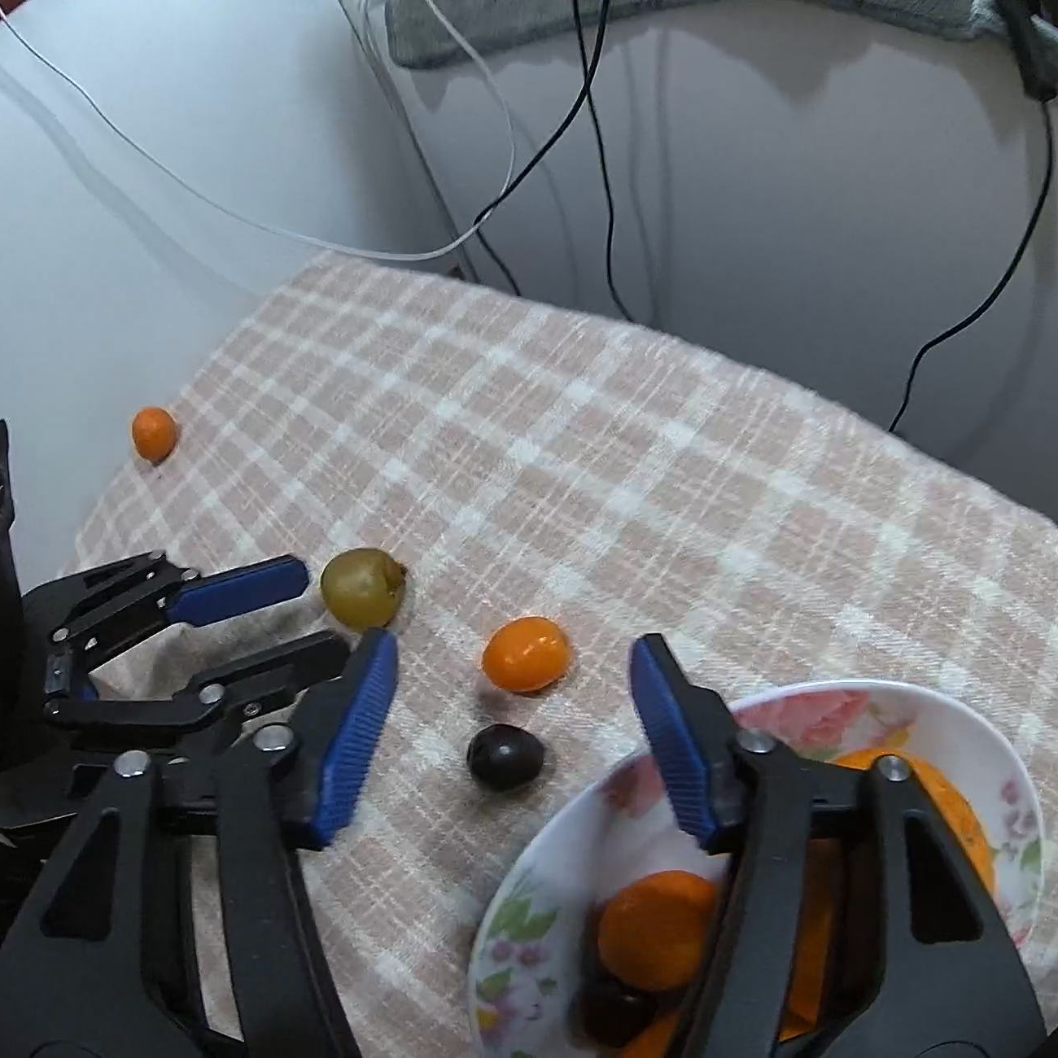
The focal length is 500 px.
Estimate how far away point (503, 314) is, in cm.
25.5
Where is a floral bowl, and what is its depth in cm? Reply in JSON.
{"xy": [615, 832], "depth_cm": 11.2}
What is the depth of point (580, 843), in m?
0.111
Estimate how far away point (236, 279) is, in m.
0.345
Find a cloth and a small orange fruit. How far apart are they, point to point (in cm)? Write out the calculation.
Cloth: at (619, 483), depth ≈ 19.2 cm
Small orange fruit: at (529, 652), depth ≈ 15.1 cm
Offset across the image ≈ 6.6 cm
Depth offset = 19.2 - 15.1 = 4.1 cm
Distance = sqrt(offset across the image^2 + depth offset^2) = sqrt(6.6^2 + 4.1^2) = 7.8 cm
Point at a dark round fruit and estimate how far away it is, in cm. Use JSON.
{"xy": [506, 754], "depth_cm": 13.6}
